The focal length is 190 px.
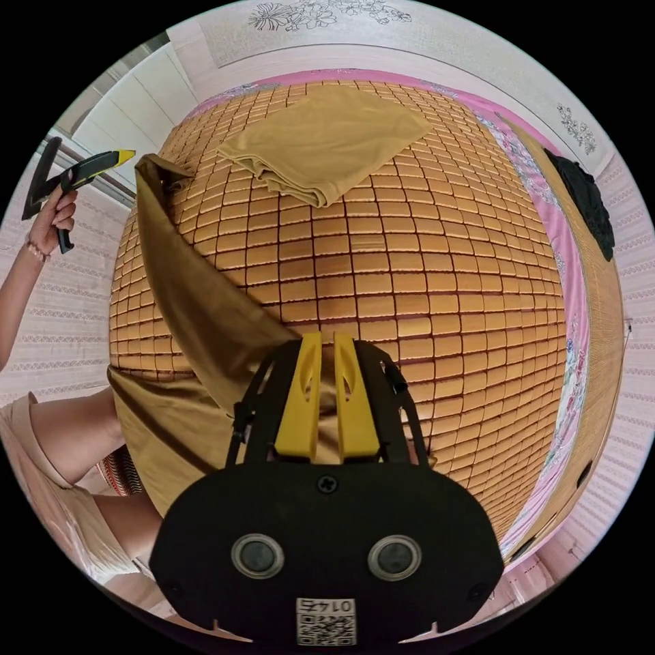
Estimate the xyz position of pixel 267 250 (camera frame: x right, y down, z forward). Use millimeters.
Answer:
(-68, -94, 198)

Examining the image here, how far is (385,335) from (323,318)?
6.5cm

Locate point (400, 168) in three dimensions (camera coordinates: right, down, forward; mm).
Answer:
(97, -223, 192)

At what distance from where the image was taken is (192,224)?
0.663ft

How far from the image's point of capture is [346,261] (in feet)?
0.630

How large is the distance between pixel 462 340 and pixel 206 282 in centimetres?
30.5

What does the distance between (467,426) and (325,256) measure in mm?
269

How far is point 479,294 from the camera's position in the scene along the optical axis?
0.186 meters

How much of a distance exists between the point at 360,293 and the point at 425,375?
112mm

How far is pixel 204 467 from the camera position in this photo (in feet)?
0.637

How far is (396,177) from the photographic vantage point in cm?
19.2

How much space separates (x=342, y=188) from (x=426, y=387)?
0.786 feet

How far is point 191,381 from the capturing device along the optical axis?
0.196m

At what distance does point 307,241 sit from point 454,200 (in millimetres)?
209

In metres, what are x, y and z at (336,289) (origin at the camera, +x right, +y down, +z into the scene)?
(0.008, -0.046, 0.193)

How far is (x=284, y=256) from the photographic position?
7.76 inches

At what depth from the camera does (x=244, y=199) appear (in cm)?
20.0

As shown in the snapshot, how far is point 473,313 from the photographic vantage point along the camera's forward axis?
187 millimetres
